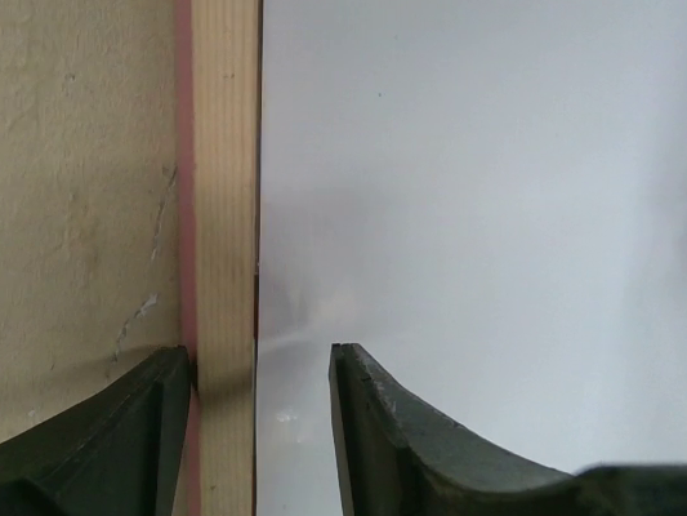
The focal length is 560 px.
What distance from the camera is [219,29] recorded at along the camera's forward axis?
0.418 feet

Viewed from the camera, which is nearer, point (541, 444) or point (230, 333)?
point (230, 333)

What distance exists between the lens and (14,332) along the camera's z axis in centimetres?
13.3

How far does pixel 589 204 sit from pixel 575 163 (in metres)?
0.019

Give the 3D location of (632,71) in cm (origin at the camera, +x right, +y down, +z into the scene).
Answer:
(10.2, -6.6, 20.6)

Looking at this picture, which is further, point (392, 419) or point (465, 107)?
point (465, 107)

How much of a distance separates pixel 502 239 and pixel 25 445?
0.162 metres

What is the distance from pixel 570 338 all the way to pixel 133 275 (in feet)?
0.571

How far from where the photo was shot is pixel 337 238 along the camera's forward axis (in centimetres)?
16.8

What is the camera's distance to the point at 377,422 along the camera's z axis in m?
0.093

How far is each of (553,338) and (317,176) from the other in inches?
4.95

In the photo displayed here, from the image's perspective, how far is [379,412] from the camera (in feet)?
0.318

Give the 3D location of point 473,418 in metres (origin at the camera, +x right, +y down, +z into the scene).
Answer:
(0.050, 0.062, 0.219)

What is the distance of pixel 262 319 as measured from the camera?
0.164 metres

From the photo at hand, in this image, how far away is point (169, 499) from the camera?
0.120 m

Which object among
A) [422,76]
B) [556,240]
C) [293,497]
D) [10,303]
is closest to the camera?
[10,303]

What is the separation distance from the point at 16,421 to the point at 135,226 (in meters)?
0.061

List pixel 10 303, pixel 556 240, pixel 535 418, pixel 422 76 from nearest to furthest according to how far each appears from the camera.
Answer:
pixel 10 303 < pixel 422 76 < pixel 556 240 < pixel 535 418

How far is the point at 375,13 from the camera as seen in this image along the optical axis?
15.4 centimetres

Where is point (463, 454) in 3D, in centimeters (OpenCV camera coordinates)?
(1.6, 2.7, 7.9)

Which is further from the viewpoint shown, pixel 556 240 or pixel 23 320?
pixel 556 240

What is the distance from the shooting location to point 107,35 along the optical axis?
0.408 feet
